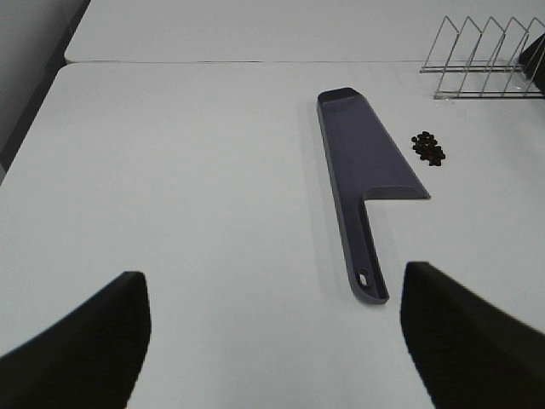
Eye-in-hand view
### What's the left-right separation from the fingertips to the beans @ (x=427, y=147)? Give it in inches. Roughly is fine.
right by 8in

